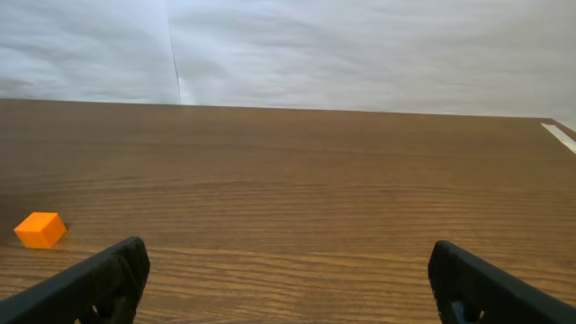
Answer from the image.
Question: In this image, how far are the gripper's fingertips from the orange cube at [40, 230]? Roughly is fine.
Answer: 32 cm

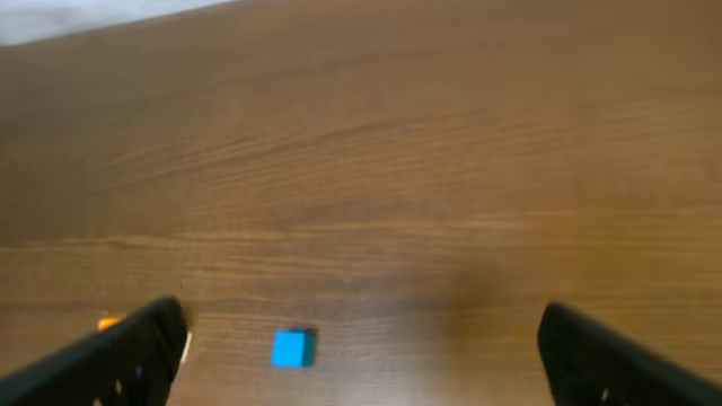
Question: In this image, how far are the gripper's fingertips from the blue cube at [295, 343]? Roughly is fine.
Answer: 22 cm

